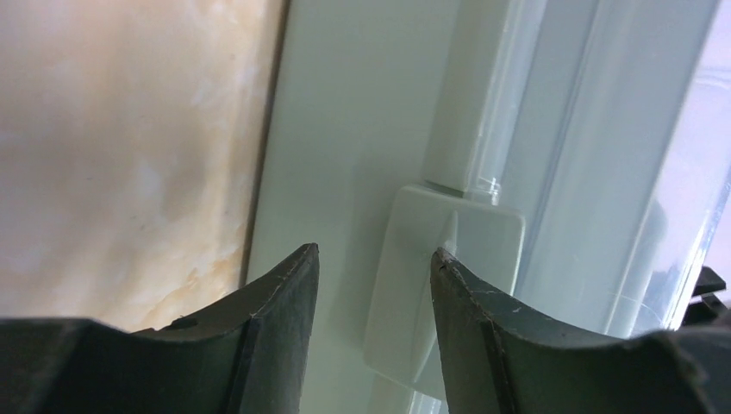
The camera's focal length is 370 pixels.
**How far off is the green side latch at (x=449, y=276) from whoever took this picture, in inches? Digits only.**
4.4

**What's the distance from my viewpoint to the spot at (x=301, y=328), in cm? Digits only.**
11.4

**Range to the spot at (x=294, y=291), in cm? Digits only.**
10.4

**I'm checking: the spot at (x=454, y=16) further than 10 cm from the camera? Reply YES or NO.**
YES

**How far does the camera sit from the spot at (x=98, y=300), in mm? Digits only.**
124

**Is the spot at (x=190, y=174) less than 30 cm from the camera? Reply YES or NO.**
YES

